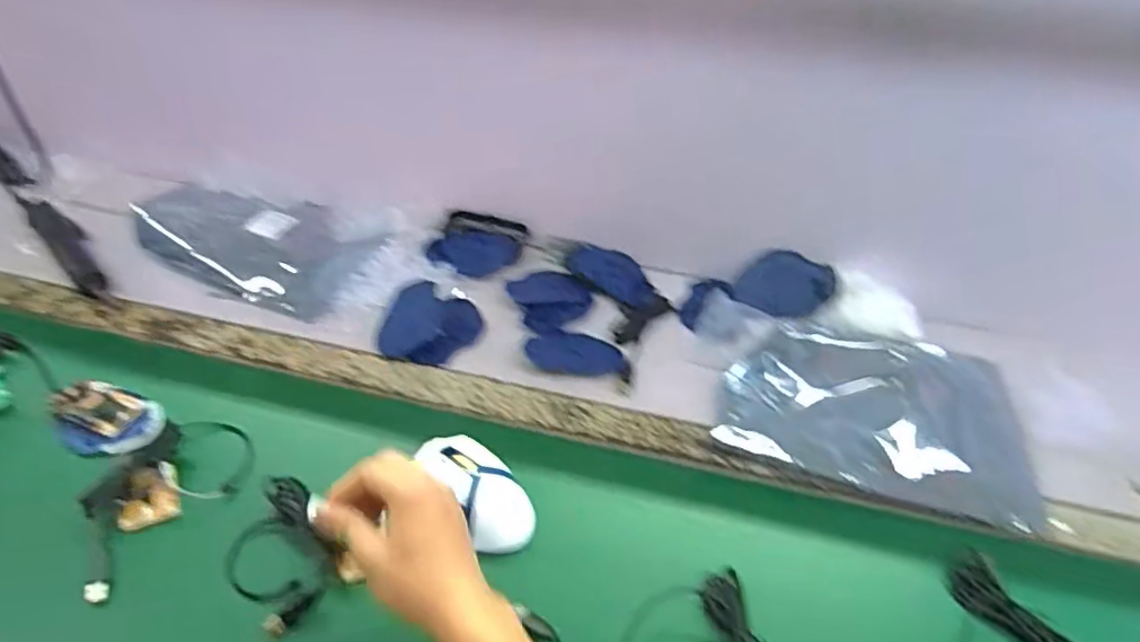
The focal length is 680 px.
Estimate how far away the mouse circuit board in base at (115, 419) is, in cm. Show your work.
Edge pixels: (51, 416), (166, 419)
Actual size ≈ 10.8 cm
Apparent size = √((166 - 51)² + (419 - 416)²) = 115 px
Depth = focal length × actual size / apparent size = 680 × 10.8 / 115 = 63.9 cm
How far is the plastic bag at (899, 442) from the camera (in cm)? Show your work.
Edge pixels: (719, 375), (1033, 462)
Actual size ≈ 30.2 cm
Apparent size = √((1033 - 719)² + (462 - 375)²) = 326 px
Depth = focal length × actual size / apparent size = 680 × 30.2 / 326 = 63.0 cm
